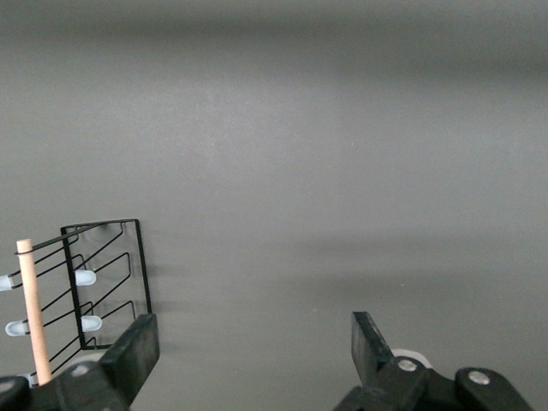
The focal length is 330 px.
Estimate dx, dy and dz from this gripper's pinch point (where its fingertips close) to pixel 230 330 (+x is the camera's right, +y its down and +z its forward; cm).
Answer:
(-7.1, 15.2, 42.2)

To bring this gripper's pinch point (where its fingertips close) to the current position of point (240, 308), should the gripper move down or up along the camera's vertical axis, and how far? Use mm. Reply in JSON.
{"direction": "down", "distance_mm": 112}

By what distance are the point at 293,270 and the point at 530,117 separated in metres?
0.458

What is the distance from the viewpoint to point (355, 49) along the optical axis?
52.3 centimetres

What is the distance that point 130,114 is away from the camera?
0.543 metres

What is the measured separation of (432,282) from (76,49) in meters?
0.708

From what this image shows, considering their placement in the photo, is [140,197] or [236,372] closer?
[140,197]

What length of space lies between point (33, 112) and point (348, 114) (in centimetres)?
52.0

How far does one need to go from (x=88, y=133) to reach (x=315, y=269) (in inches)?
17.47

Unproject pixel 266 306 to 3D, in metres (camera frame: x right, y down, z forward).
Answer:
(-0.017, 0.169, 0.579)

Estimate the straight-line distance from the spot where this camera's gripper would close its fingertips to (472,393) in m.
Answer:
0.098

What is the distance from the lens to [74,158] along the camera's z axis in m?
0.554

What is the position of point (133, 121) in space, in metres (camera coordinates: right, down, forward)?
(-0.237, -0.145, 0.544)

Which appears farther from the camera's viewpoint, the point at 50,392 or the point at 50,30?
the point at 50,30

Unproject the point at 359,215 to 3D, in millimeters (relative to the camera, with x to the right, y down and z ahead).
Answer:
(138, 10, 556)

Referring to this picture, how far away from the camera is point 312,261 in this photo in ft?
1.862

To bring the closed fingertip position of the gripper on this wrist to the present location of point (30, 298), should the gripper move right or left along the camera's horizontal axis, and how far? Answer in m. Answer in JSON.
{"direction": "left", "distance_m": 0.275}

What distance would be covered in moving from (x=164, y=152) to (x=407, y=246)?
436 millimetres

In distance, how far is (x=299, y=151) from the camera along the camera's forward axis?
54.5 centimetres

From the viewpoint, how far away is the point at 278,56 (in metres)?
0.527

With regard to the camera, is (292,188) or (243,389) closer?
(292,188)

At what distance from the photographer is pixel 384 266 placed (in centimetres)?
56.6

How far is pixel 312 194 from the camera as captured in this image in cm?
55.4

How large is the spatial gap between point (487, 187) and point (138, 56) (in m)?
0.611

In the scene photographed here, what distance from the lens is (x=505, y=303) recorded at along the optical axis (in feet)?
1.872
